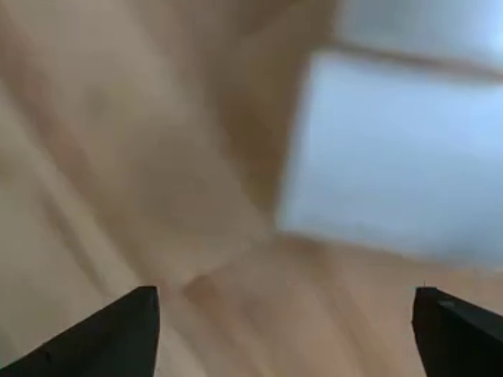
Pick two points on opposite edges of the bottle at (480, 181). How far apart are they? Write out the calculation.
Physical size ≈ 3.7 cm
Opposite edges: (464, 265), (500, 82)
Size in pixels = √((500 - 464)² + (265 - 82)²) = 187 px
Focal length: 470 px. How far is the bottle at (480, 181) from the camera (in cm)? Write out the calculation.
Distance from the camera = focal length × physical size / size in pixels = 470 × 3.7 / 187 = 9.3 cm
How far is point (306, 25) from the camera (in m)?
0.117
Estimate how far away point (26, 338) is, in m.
0.158
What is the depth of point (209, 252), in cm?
14.0
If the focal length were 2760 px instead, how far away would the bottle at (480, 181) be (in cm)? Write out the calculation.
Distance from the camera = focal length × physical size / size in pixels = 2760 × 3.7 / 187 = 54.6 cm
